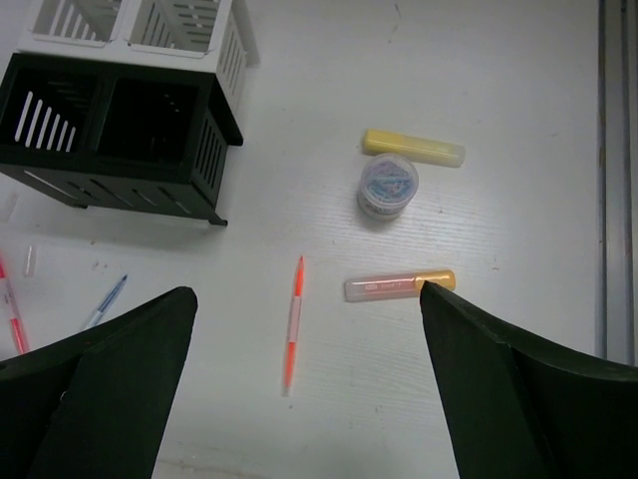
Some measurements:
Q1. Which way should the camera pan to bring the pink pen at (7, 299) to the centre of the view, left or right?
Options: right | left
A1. left

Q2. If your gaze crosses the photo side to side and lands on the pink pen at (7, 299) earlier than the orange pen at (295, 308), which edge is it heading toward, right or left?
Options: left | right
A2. right

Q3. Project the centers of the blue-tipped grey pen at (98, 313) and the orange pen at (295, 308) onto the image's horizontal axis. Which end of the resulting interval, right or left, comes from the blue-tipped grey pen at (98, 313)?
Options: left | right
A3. left

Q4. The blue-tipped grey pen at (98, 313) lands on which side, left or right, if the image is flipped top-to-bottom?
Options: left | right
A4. left

